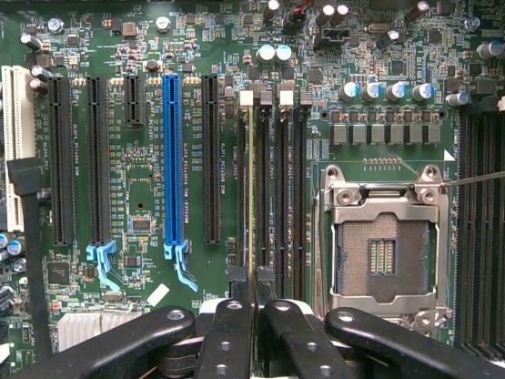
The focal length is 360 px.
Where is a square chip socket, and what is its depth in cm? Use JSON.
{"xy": [385, 231], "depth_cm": 20.1}
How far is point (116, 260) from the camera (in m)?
0.203
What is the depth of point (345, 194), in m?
0.199
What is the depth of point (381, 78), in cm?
20.0
